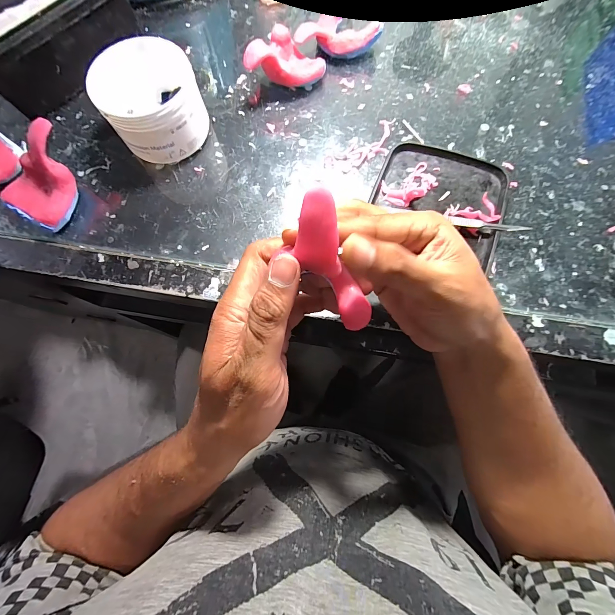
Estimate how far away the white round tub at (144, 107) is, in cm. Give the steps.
Opposite edges: (113, 44), (197, 151)
True span ≈ 13.1 cm
Apparent span = √((197 - 113)² + (151 - 44)²) = 136 px
Focal length ≈ 310 px
Depth = focal length × true span / apparent span = 310 × 13.1 / 136 = 29.9 cm
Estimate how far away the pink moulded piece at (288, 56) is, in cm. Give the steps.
Opposite edges: (255, 38), (311, 87)
True span ≈ 7.8 cm
Apparent span = √((311 - 255)² + (87 - 38)²) = 74 px
Depth = focal length × true span / apparent span = 310 × 7.8 / 74 = 32.7 cm
